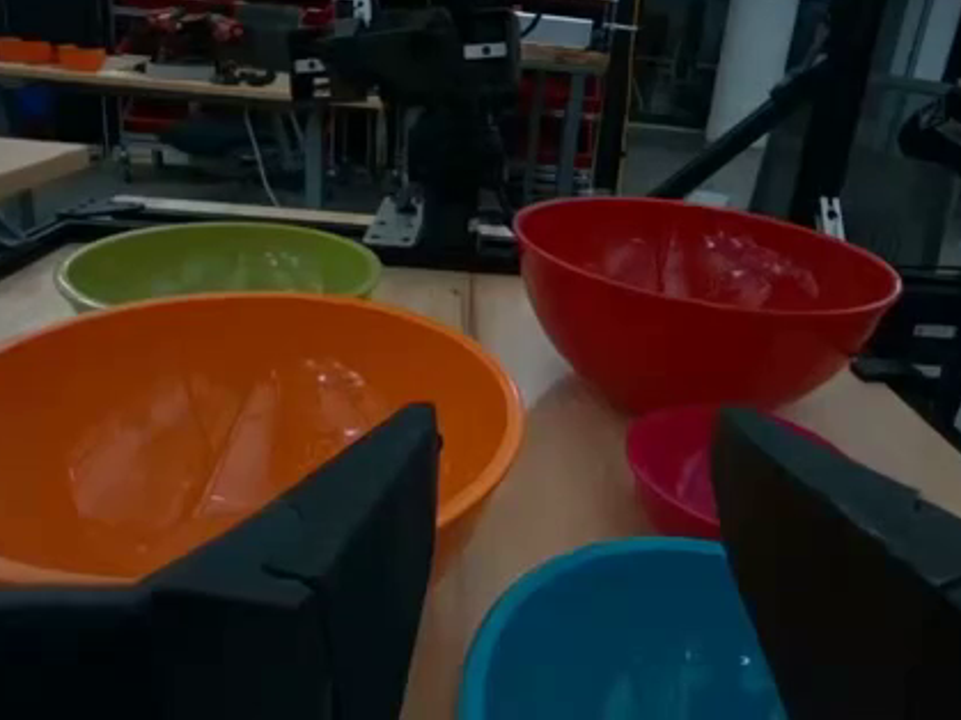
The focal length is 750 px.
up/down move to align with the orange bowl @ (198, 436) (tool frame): Down 126 mm.
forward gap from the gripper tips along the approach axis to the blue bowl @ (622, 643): 117 mm.
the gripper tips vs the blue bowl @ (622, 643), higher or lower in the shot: Higher.
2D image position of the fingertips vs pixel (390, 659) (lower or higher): Higher.
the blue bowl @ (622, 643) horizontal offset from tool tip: Right 25 mm.
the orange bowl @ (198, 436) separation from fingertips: 310 mm.
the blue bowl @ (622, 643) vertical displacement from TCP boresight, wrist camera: Down 150 mm.
